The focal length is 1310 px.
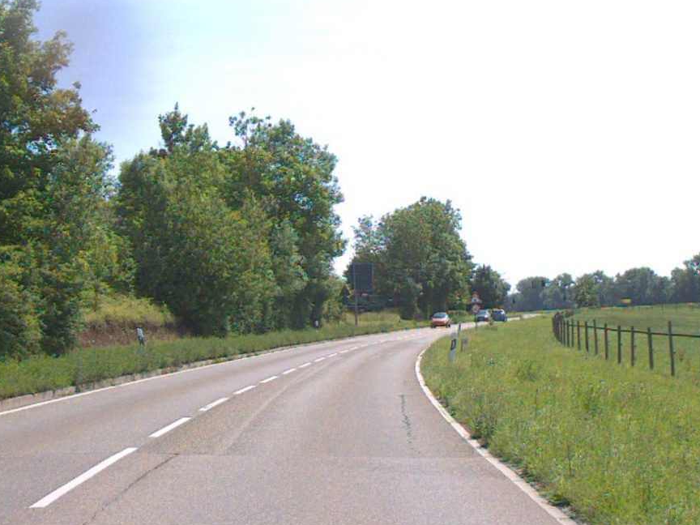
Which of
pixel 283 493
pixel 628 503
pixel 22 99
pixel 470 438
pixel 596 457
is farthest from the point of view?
pixel 22 99

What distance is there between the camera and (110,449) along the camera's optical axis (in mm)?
14333

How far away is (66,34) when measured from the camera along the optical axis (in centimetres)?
4260

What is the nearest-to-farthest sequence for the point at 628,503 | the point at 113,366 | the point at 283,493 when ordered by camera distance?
1. the point at 628,503
2. the point at 283,493
3. the point at 113,366

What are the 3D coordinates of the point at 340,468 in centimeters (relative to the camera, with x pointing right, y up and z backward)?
(-9, -192, -1272)

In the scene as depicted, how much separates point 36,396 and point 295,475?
1214 cm

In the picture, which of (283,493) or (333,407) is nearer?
(283,493)

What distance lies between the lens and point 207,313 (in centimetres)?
6191

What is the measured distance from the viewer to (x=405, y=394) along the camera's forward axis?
961 inches

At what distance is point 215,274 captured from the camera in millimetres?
61878

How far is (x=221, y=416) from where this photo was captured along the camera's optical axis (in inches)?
741

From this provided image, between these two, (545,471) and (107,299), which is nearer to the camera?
(545,471)

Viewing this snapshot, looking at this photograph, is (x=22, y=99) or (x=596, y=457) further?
(x=22, y=99)

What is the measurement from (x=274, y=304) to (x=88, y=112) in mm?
36581

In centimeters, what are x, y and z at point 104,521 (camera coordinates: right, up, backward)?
(-179, -179, -940)

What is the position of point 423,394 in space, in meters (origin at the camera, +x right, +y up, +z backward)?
(1.35, -2.34, -24.14)

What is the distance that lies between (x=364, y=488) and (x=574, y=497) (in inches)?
70.5

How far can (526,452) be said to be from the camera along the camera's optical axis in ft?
42.8

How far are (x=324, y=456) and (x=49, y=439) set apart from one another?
3.65 metres

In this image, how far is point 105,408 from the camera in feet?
66.6

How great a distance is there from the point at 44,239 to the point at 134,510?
34478mm

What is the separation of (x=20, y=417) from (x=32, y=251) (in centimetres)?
1931

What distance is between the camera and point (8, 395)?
70.9ft
